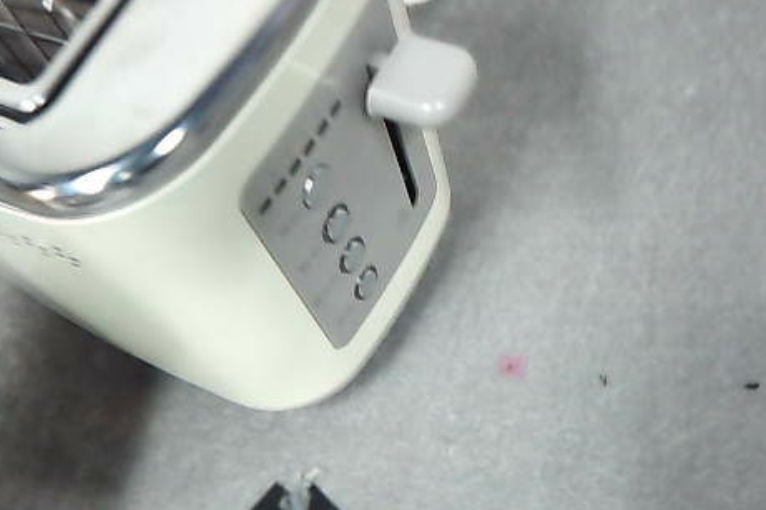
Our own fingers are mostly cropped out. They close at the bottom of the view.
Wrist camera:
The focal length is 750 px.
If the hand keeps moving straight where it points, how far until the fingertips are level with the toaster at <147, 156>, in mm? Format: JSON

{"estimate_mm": 80}

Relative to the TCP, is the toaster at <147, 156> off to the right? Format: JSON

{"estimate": false}

